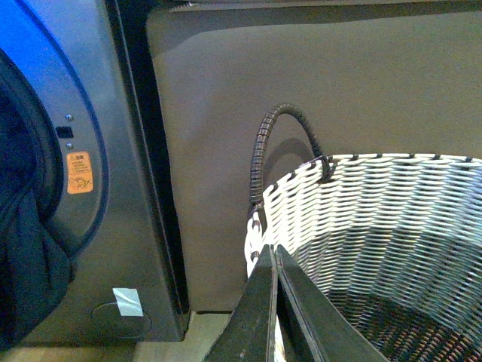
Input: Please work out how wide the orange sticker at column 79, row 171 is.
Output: 3.6 centimetres
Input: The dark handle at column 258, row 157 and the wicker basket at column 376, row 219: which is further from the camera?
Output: the wicker basket
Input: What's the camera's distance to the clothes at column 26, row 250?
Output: 42.7 centimetres
